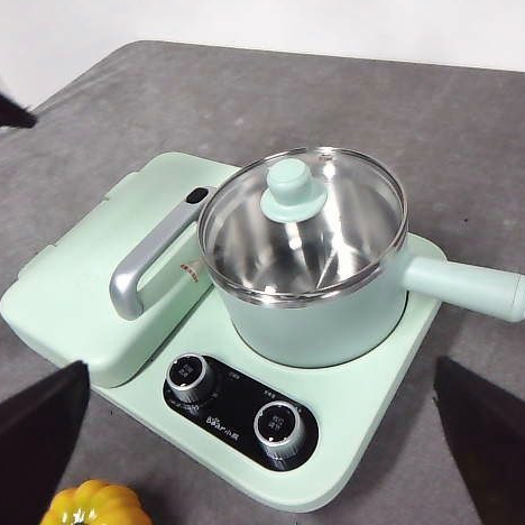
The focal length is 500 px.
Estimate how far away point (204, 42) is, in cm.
98.6
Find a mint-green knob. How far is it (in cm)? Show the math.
Position in the image: (295, 196)
Edge pixels: (288, 221), (303, 162)
Size in the image = sqrt((303 - 288)^2 + (221 - 162)^2) = 61 px
Real size ≈ 4.2 cm
Depth = focal length * real size / size in the image = 500 * 4.2 / 61 = 34.4 cm
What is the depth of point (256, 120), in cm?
75.8
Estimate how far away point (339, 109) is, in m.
0.73
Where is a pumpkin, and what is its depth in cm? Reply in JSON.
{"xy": [99, 502], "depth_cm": 36.3}
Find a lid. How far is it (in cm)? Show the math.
Position in the image: (298, 230)
Edge pixels: (204, 255), (403, 196)
Size in the image = sqrt((403 - 204)^2 + (255 - 196)^2) = 208 px
Real size ≈ 15.1 cm
Depth = focal length * real size / size in the image = 500 * 15.1 / 208 = 36.3 cm
